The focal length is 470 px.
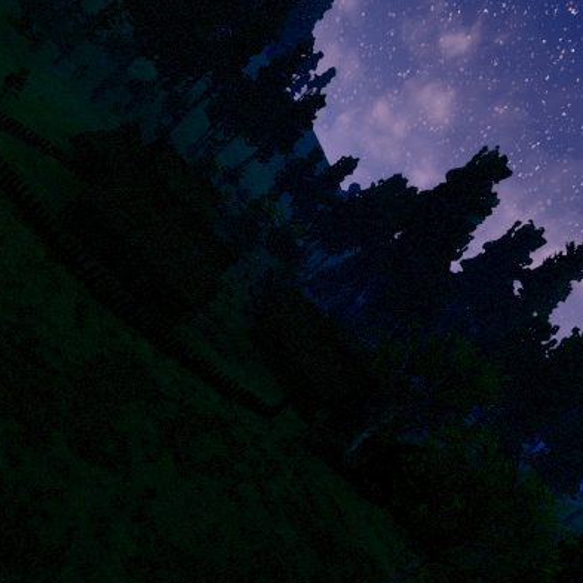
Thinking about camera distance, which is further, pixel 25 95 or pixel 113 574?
pixel 25 95

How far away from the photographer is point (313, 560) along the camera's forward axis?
1022 inches

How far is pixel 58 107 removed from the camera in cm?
5366

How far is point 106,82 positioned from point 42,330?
208 feet

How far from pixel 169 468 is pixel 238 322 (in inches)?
1404

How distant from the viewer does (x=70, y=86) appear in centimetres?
6535

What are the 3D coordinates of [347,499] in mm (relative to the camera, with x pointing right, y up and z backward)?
(4344, -16892, -41036)

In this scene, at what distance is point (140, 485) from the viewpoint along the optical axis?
19132 mm

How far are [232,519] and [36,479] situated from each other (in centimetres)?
1018

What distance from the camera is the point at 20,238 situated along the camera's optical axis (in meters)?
21.8

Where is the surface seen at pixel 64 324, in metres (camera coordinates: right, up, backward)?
(-10.78, -1.49, -21.65)

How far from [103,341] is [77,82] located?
64.2 m

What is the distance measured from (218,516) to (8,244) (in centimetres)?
1571

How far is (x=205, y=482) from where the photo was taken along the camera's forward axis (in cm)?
2303

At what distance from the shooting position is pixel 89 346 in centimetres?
2255

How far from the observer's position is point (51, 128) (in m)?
46.9

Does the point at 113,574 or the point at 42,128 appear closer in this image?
the point at 113,574

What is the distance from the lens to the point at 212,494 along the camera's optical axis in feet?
74.8

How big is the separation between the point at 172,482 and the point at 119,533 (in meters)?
4.78

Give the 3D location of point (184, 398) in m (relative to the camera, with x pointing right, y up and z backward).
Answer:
(-6.34, -6.11, -27.62)
